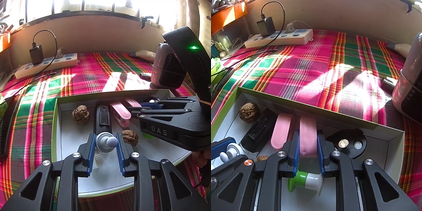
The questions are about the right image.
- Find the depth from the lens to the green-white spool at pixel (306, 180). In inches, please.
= 3.1
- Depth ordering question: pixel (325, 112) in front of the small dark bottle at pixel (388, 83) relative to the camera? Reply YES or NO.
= YES
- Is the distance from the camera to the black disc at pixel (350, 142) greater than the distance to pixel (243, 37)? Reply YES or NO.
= NO
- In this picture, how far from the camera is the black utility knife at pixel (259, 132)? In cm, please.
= 11.1
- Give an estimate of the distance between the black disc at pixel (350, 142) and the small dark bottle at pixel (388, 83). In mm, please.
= 141
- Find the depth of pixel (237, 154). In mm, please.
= 86
